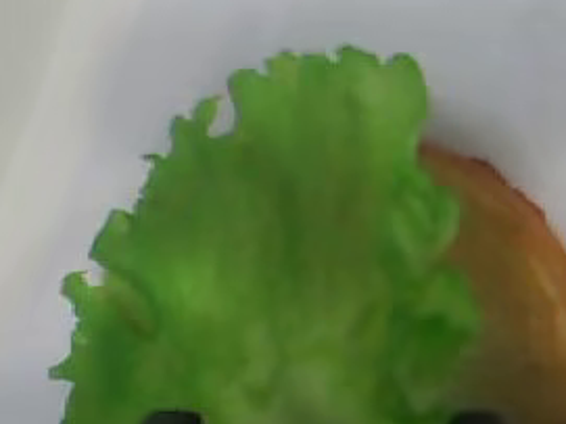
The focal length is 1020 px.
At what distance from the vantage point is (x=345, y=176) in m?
0.13

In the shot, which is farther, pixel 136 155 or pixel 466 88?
pixel 136 155

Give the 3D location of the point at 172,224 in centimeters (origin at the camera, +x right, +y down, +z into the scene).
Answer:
(-1.5, 0.2, 14.2)

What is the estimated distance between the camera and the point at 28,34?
8.59 inches

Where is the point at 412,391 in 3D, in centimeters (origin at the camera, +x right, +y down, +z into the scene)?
(1.5, 2.1, 12.0)

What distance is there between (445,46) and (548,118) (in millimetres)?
22

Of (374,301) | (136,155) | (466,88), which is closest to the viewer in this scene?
(374,301)

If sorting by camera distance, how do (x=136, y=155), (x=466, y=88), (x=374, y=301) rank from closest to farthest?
(x=374, y=301)
(x=466, y=88)
(x=136, y=155)

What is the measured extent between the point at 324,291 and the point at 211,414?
0.02m

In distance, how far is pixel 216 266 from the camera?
0.14 m

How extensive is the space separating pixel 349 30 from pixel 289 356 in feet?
0.24

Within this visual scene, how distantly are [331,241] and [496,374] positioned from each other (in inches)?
1.14

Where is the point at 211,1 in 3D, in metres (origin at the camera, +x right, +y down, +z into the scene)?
(-0.013, -0.040, 0.198)

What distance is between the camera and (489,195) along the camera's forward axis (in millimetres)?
148

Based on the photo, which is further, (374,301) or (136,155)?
(136,155)

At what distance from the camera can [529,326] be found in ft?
0.45

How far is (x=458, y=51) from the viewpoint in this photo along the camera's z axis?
167mm

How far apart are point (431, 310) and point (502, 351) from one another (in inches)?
0.72

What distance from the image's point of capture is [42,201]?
0.731 feet

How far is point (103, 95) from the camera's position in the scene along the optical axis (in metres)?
0.21

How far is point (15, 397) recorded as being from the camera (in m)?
0.23
